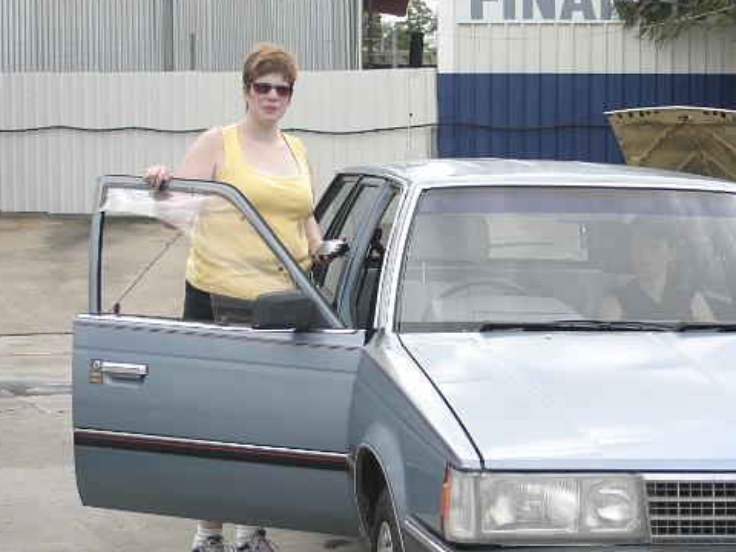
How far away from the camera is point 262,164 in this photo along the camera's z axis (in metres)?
6.15

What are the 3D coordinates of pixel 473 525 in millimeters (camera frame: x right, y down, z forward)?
(248, 590, 3970)

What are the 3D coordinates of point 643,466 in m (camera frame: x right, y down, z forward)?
(0.66, 0.46, 3.99)

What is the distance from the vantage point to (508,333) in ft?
16.5

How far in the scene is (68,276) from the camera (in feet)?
51.6

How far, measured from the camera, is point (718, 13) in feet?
57.3

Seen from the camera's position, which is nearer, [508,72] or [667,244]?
[667,244]

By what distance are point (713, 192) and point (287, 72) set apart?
1629 mm

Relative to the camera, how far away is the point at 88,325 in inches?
221

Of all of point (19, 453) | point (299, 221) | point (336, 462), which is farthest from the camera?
point (19, 453)

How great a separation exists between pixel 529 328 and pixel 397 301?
0.42m

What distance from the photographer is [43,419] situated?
9.38m

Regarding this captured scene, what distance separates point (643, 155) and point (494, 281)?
7.64 meters

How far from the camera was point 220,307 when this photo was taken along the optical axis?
586cm

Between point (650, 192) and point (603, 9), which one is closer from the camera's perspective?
point (650, 192)

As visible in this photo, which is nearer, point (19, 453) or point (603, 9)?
point (19, 453)

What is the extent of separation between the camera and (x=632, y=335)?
198 inches

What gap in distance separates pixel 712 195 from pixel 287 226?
1.54m

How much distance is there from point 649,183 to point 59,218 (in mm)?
14119

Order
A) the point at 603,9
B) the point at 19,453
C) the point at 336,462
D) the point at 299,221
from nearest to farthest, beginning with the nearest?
the point at 336,462 → the point at 299,221 → the point at 19,453 → the point at 603,9

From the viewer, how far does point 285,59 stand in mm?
6216

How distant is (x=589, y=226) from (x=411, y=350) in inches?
34.4

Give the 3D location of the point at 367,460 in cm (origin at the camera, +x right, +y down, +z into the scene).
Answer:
(0, 53, 484)
